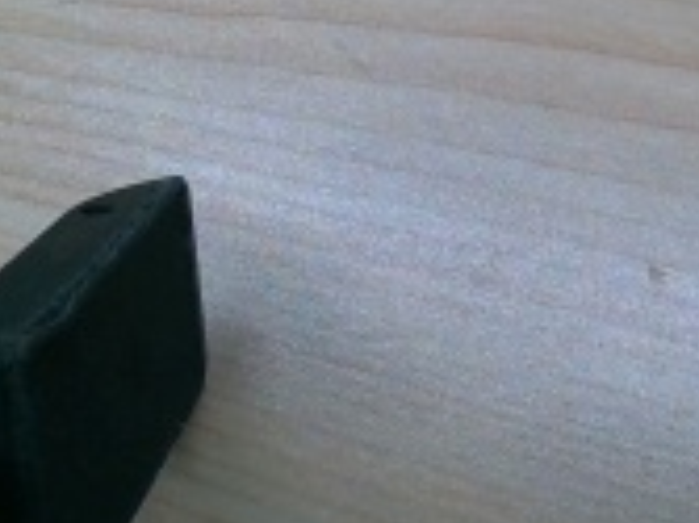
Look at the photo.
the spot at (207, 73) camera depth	122 millimetres
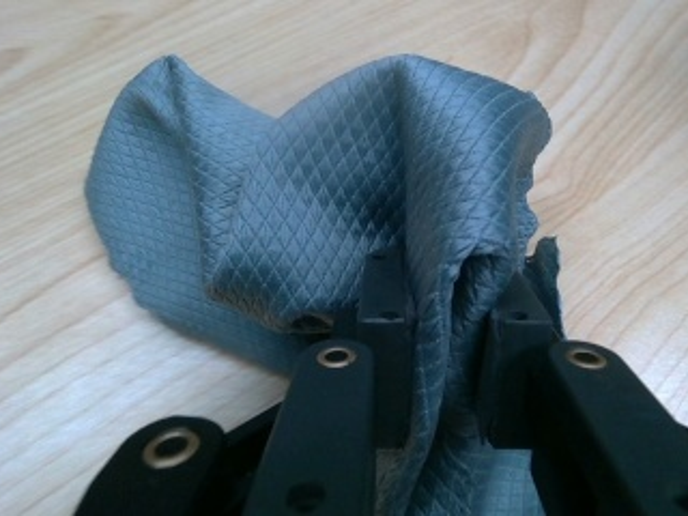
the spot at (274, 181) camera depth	101 millimetres
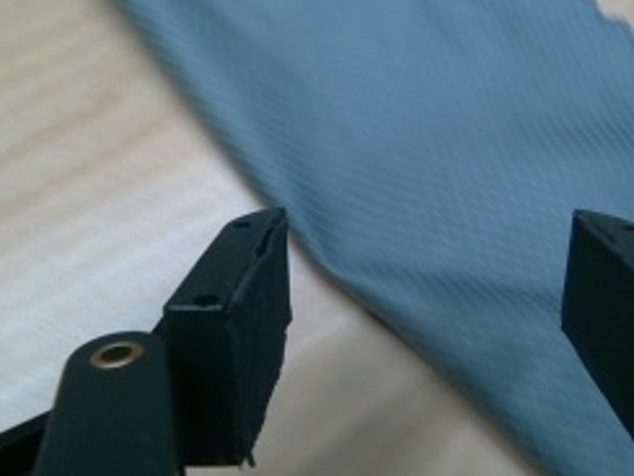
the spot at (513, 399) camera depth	122 millimetres
